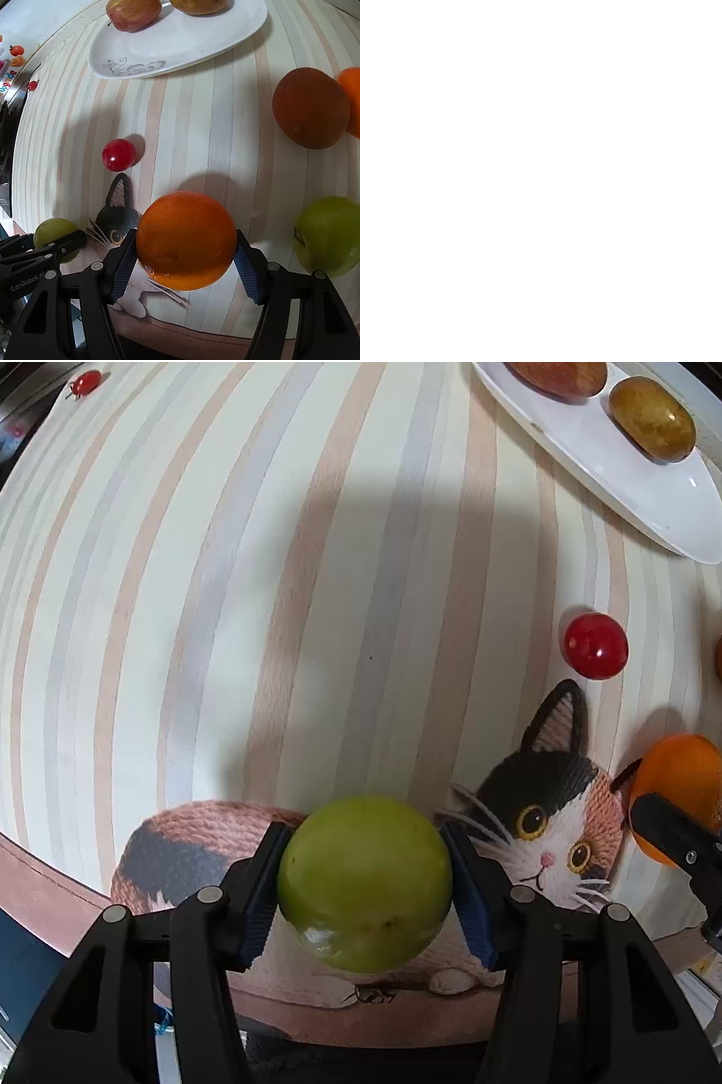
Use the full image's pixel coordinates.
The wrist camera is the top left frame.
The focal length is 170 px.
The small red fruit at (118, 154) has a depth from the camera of 133 mm.
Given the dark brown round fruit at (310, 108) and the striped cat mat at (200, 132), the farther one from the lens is the striped cat mat.
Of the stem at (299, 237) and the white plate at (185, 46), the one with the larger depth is the white plate.
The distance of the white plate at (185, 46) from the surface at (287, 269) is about 218 mm.
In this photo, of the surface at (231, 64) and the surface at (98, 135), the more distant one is the surface at (98, 135).
